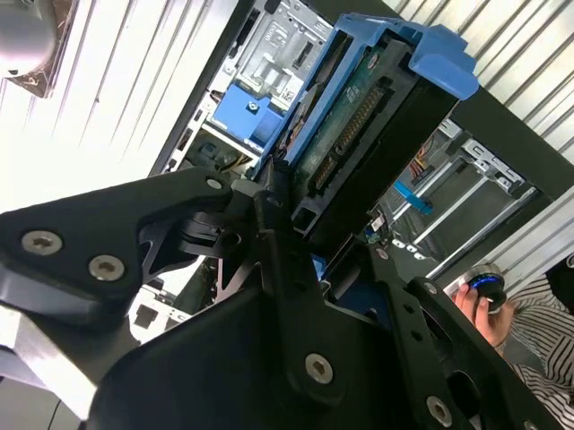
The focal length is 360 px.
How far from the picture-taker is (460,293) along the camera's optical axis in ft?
2.056

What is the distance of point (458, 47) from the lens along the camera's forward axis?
104 millimetres

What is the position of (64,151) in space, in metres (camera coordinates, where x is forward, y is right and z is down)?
(0.549, -0.344, -0.096)

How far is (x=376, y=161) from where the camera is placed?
0.116 m

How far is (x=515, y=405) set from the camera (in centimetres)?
8.2

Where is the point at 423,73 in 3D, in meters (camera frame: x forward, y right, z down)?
(0.099, 0.039, -0.039)

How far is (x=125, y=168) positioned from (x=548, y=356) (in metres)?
1.044

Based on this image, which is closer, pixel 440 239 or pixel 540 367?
pixel 440 239

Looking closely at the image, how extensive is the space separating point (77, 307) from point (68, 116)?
559mm

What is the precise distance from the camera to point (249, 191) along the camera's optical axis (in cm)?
12.5

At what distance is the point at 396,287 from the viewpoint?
101 mm

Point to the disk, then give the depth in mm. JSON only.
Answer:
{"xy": [377, 125], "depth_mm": 113}

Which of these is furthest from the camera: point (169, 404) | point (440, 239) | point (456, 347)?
point (440, 239)

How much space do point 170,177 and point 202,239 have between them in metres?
0.020

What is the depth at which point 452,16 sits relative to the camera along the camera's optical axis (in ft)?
1.417

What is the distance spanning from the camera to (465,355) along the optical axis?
99 mm

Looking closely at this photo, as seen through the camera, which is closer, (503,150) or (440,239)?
(503,150)

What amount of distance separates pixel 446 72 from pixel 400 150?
1.02 inches
